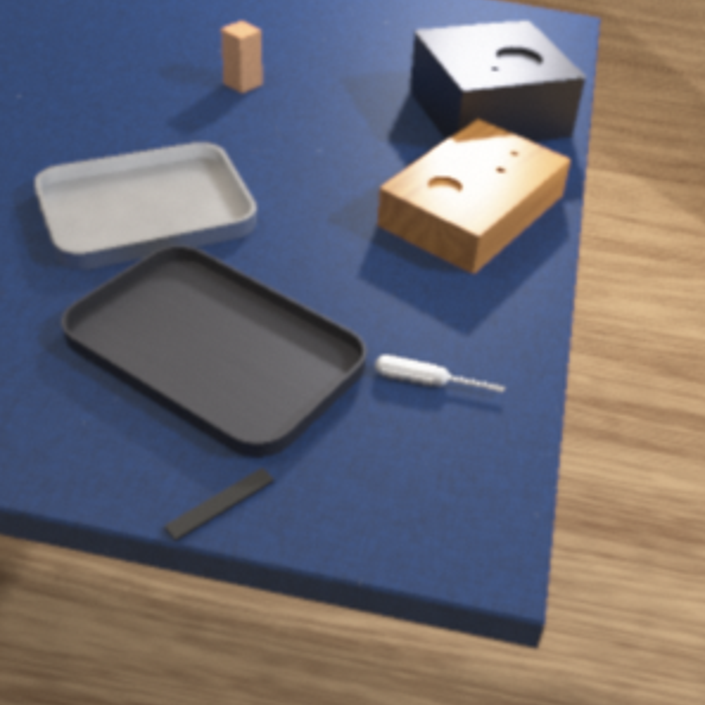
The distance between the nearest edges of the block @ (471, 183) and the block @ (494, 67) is 7 mm.
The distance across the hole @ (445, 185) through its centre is 32 mm.
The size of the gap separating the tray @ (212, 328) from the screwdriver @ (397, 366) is 8 mm.
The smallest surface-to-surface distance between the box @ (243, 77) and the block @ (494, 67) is 157 mm.
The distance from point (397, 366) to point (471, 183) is 211 mm.
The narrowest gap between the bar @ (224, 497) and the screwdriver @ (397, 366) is 116 mm.
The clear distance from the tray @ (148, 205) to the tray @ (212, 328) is 12 mm.
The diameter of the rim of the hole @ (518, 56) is 50 mm.
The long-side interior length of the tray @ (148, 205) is 157 mm.
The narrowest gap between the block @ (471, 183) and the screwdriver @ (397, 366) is 126 mm.
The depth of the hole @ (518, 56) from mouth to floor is 7 mm.
